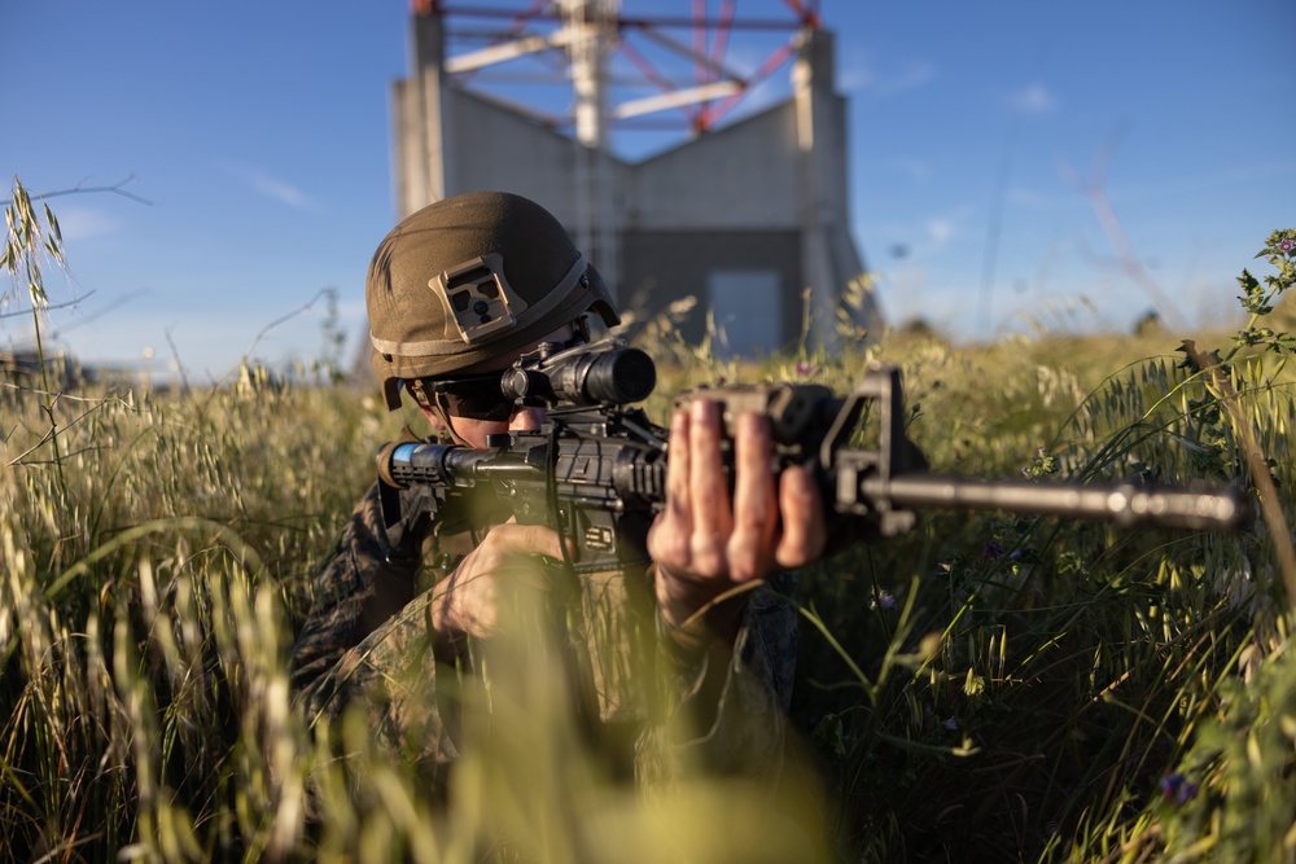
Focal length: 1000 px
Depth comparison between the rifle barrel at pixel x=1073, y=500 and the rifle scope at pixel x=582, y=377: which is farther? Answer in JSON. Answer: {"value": "rifle scope"}
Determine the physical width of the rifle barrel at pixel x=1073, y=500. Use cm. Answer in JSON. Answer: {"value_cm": 1.7}
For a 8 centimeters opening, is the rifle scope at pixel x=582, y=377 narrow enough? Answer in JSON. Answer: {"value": true}
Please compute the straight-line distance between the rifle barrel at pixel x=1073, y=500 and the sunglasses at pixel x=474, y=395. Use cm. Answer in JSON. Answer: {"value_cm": 61.9}
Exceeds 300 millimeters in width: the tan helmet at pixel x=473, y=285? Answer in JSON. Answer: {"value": false}
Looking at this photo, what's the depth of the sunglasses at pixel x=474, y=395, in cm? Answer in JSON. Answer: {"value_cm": 101.1}
